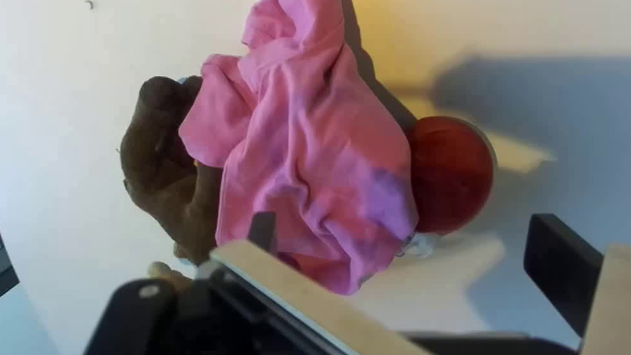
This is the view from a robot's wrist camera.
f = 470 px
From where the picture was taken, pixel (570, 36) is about 29.6 centimeters away.
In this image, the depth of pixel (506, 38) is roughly 30.5 centimeters.
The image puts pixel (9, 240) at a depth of 51.1 centimeters.
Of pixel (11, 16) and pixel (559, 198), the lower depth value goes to pixel (559, 198).
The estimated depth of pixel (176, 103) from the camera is 34.2 centimeters.
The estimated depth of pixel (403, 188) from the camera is 28.9 centimeters.
